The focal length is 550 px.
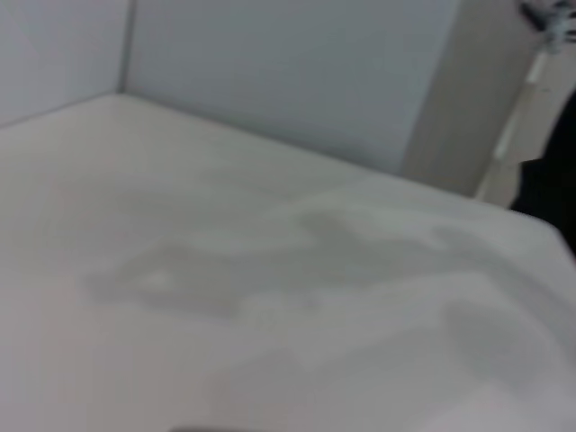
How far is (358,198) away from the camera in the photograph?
23.18 inches

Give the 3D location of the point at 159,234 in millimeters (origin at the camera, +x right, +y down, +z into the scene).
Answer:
(-92, 12, 416)

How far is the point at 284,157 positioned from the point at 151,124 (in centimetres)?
15.9

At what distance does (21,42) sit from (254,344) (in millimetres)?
372

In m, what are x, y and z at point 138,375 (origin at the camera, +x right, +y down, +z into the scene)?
(-0.075, 0.082, 0.287)

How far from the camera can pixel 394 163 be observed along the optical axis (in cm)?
72.8

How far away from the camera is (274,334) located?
34.3 cm

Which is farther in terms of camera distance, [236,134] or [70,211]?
[236,134]

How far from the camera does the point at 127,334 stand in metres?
0.312

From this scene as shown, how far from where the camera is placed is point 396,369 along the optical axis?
1.118ft

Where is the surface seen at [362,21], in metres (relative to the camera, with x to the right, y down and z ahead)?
(0.096, -0.237, 0.661)

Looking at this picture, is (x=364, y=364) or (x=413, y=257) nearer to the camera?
(x=364, y=364)

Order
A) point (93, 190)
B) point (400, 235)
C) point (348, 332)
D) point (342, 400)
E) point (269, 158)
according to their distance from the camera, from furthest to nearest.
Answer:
point (269, 158)
point (400, 235)
point (93, 190)
point (348, 332)
point (342, 400)

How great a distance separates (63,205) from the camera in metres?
0.419

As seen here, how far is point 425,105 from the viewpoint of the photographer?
698 mm

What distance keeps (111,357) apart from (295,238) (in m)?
0.208

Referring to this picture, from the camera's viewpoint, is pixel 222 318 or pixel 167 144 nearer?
pixel 222 318

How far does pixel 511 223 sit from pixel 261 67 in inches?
14.12

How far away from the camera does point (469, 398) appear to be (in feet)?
1.095

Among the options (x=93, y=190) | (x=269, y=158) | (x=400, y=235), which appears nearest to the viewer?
(x=93, y=190)

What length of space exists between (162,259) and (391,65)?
0.423 meters

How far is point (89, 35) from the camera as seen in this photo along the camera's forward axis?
61.5 cm

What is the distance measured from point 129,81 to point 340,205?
0.367 m
